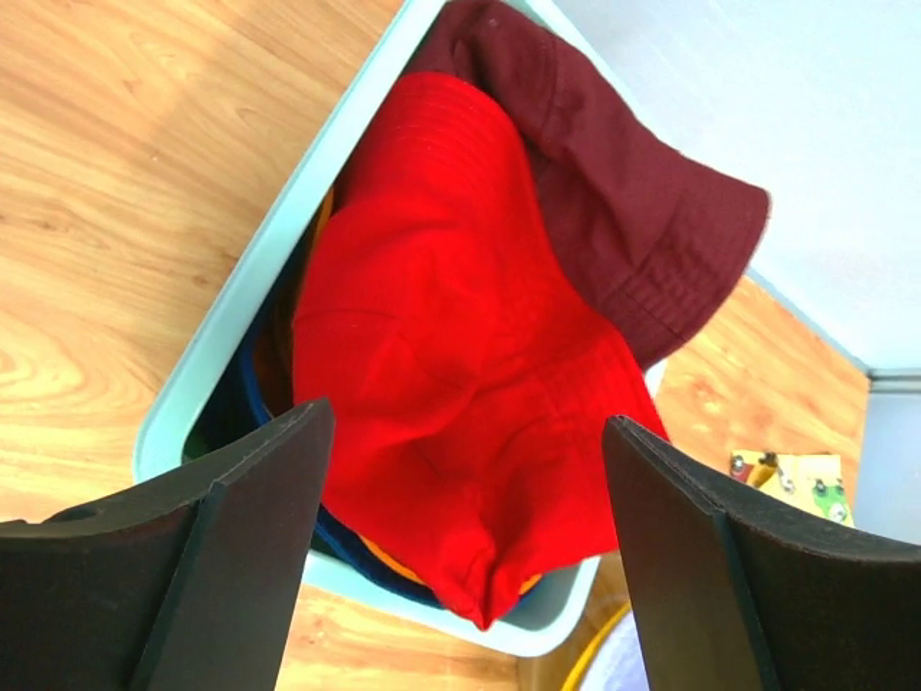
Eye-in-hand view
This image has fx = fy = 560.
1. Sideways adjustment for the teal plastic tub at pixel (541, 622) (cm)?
right 3.5
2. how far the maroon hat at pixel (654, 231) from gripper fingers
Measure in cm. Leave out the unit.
19.9
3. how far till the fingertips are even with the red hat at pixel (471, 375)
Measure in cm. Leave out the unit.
8.5
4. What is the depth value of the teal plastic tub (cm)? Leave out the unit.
26.6
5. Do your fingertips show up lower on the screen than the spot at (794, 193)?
yes
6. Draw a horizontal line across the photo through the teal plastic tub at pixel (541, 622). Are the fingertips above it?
yes
